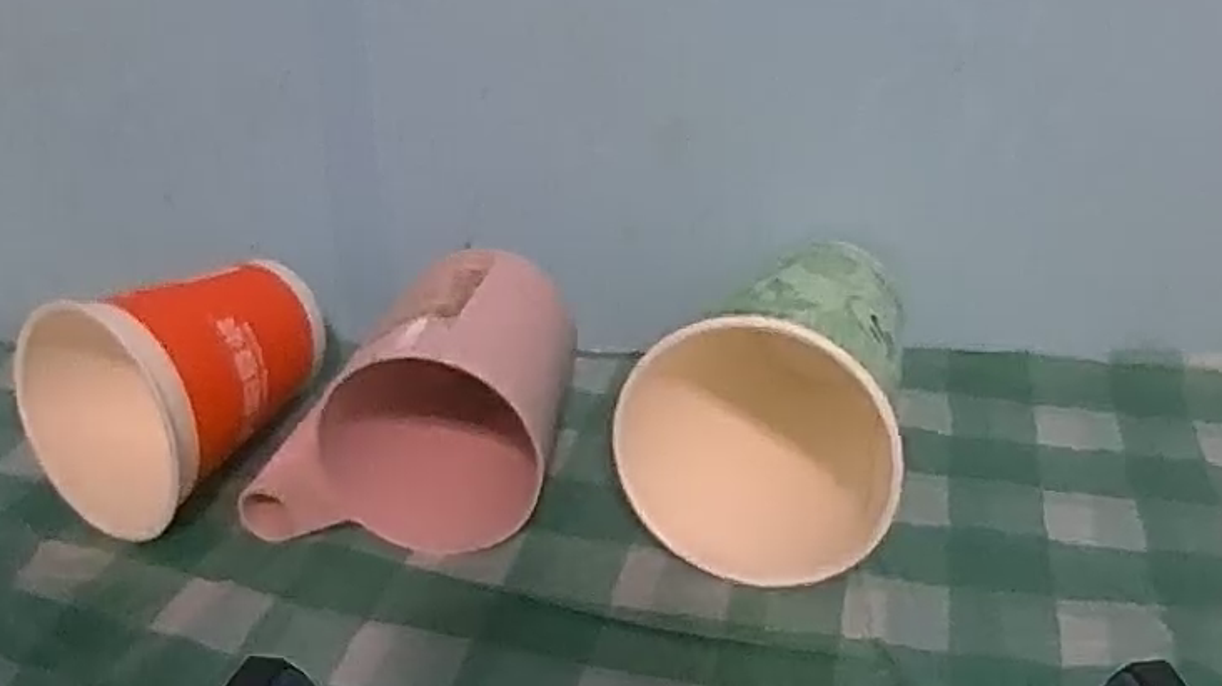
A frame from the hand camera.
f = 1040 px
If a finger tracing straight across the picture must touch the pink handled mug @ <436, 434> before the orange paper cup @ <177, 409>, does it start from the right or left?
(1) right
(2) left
(1)
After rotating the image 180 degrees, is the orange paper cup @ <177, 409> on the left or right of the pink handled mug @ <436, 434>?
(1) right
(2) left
(1)
